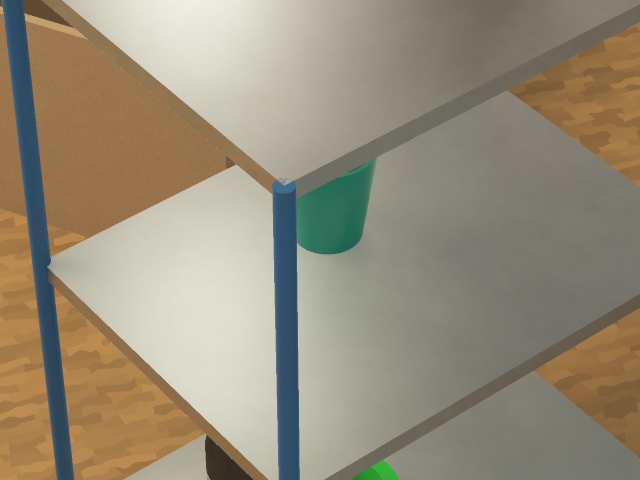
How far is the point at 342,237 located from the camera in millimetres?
1613

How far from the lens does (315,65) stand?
4.477 ft

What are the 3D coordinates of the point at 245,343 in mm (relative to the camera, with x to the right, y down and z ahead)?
(-49, 69, 1559)

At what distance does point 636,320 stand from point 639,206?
1.045 feet

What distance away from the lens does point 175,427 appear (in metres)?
1.87

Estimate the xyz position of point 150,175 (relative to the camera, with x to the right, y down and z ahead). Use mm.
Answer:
(-141, -54, 1958)

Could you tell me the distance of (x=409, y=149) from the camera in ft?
5.61

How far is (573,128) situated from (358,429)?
2.363ft

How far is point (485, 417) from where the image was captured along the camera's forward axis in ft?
6.11

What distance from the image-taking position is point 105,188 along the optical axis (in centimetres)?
199.3

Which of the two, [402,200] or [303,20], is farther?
[402,200]

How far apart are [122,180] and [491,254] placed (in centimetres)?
45.8

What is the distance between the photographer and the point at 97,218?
2.02m

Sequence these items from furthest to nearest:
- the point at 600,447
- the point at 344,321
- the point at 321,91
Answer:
the point at 600,447
the point at 344,321
the point at 321,91

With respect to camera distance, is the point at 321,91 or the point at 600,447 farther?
the point at 600,447

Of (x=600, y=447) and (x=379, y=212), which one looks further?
(x=600, y=447)

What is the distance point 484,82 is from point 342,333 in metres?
0.27

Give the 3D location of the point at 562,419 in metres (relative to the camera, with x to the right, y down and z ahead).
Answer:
(0.192, 0.142, 1.859)

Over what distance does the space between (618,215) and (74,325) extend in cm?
52.4

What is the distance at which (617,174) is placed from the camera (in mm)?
1687

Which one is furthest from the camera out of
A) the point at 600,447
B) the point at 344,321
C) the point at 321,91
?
the point at 600,447

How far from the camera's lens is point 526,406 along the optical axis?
1870mm

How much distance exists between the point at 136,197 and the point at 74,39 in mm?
158
